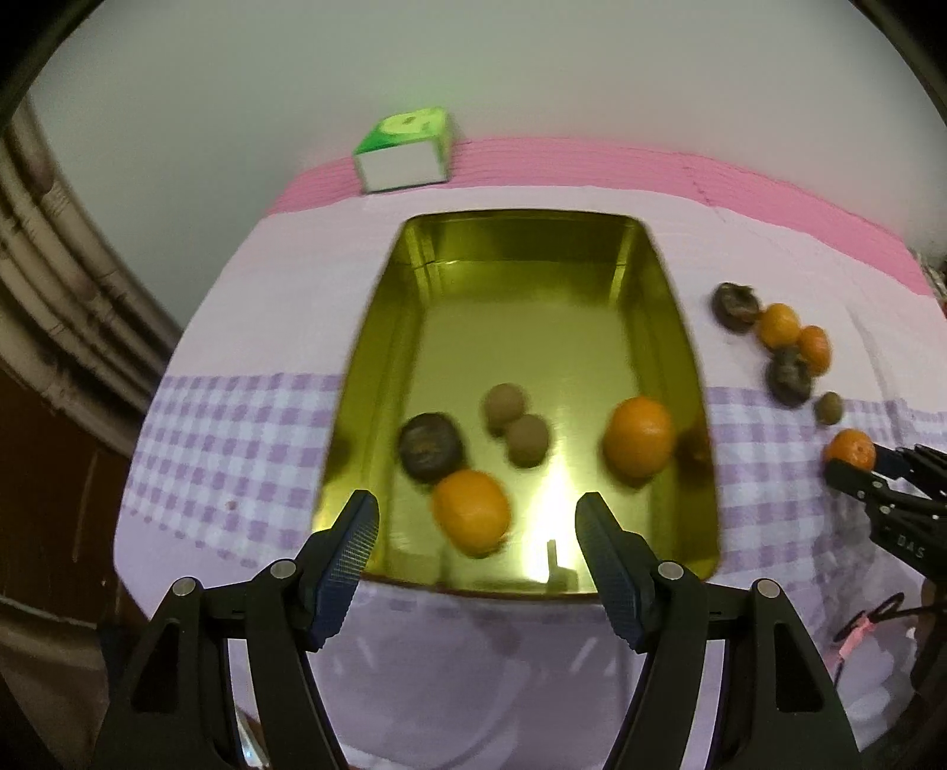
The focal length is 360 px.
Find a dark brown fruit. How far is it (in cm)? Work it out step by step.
Pixel: (429, 439)
Edges: (400, 459), (459, 434)
Size in pixels = √((459 - 400)² + (459 - 434)²) = 64 px
Real size ≈ 3.3 cm
Depth = focal length · real size / size in pixels = 360 · 3.3 / 64 = 18.6 cm
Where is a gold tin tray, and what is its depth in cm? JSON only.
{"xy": [557, 303], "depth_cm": 24.2}
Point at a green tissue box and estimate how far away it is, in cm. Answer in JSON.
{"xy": [406, 151], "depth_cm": 31.3}
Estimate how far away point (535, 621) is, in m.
0.151
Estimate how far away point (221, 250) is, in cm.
57.9
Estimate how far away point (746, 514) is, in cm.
15.8
